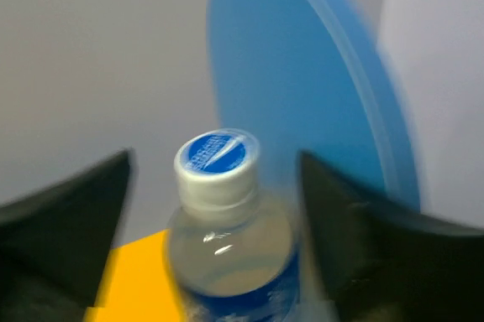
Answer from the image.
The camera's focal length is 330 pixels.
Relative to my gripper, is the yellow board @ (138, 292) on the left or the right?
left

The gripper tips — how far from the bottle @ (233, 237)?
3.6 cm

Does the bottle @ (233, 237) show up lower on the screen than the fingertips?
yes

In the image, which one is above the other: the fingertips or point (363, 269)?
the fingertips

